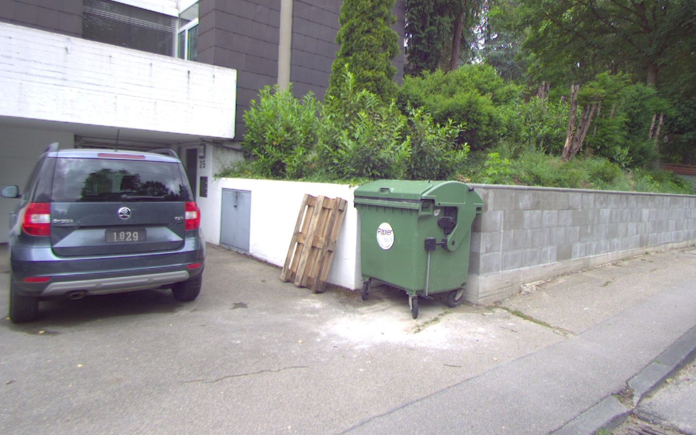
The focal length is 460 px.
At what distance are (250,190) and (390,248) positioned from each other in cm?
383

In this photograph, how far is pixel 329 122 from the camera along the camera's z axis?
269 inches

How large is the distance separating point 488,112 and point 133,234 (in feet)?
21.3

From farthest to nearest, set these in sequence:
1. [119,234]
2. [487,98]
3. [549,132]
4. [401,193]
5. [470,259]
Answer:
[549,132] > [487,98] > [470,259] > [401,193] > [119,234]

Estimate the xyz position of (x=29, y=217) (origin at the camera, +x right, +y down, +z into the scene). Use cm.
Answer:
(-291, -1, 432)

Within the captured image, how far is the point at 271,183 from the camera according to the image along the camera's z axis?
7691 mm

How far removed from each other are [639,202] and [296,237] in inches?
263

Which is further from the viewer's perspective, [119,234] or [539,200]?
[539,200]

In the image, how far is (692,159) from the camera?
23.8 m

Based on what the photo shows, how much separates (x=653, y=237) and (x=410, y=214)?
700 centimetres

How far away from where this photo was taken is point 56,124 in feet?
26.3

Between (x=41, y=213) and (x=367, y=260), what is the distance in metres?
3.37

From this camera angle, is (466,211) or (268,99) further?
(268,99)

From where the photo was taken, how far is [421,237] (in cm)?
496

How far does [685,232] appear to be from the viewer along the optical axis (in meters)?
10.8

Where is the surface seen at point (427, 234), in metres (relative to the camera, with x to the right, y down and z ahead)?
(0.85, 0.18, 4.97)

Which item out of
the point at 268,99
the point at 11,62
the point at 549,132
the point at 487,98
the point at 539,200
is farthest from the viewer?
the point at 549,132

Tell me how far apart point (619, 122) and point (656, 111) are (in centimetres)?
386

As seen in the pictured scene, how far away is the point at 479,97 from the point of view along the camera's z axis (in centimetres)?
807

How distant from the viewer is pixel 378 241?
5.48 m

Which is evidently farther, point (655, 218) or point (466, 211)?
point (655, 218)

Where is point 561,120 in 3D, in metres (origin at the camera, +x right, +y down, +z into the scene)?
(6.35, -2.77, 13.53)

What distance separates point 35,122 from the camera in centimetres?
786
